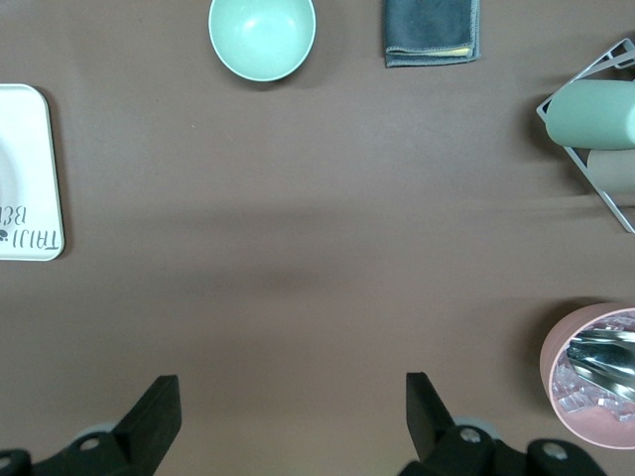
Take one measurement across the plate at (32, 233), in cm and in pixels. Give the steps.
True span ≈ 26.6 cm
Opposite edges: (32, 87), (32, 260)
Apparent span = 260 - 87 = 173 px
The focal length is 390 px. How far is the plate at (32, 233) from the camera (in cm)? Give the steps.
Depth = focal length × true span / apparent span = 390 × 26.6 / 173 = 60.0 cm
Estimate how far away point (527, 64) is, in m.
0.511
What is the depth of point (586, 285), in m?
0.559
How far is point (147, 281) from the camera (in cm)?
61.1
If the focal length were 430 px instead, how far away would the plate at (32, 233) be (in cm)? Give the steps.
Depth = focal length × true span / apparent span = 430 × 26.6 / 173 = 66.1 cm
